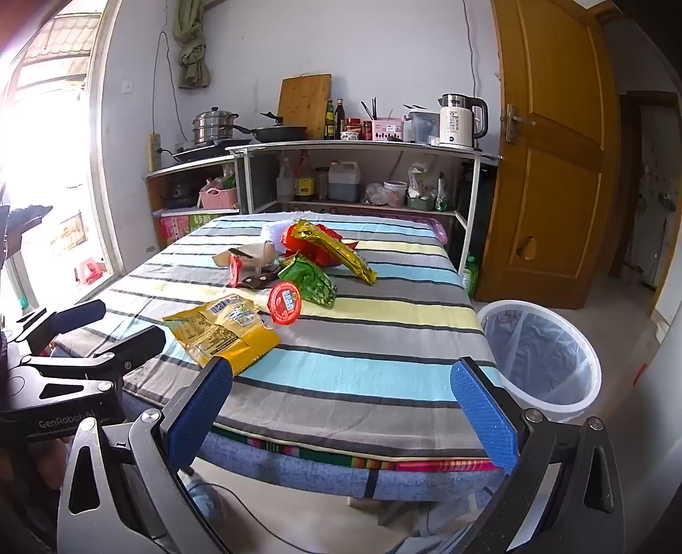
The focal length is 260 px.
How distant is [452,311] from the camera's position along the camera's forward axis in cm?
30.6

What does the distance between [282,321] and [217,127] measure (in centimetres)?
137.2

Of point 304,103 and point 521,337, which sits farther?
point 304,103

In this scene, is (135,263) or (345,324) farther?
(135,263)

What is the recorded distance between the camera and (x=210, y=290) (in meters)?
0.345

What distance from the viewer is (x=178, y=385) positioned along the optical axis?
195 millimetres

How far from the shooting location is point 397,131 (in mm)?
1019

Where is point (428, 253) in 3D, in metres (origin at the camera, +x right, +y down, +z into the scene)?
(0.162, -0.060, 0.457)

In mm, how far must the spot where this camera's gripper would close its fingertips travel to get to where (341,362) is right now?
112

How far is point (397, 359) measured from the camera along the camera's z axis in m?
0.238

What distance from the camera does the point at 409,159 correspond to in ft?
4.312

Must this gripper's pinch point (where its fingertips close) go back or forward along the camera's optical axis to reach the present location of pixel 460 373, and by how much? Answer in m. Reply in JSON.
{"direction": "back", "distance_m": 0.030}

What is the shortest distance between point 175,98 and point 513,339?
2054mm

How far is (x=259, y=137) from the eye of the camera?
3.632ft

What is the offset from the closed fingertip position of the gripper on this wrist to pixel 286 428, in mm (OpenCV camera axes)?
(-40, 68, 40)

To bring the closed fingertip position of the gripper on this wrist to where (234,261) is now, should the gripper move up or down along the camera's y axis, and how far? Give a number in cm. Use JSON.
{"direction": "up", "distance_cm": 7.1}

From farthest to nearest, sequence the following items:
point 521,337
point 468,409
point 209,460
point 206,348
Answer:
point 521,337
point 206,348
point 209,460
point 468,409

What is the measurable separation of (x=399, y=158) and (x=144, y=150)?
1493mm

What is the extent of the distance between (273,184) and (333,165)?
35.3 centimetres

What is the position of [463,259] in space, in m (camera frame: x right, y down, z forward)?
(0.557, -0.121, 1.081)

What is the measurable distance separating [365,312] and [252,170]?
43.68 inches

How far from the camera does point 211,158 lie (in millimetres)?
1088

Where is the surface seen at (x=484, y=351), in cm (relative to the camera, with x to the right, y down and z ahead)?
(15.4, 6.9, 24.2)

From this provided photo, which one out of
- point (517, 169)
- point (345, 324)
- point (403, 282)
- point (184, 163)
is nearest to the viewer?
point (345, 324)

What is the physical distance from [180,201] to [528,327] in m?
1.673

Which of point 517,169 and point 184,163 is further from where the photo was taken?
point 184,163

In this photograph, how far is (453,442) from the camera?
15.5cm
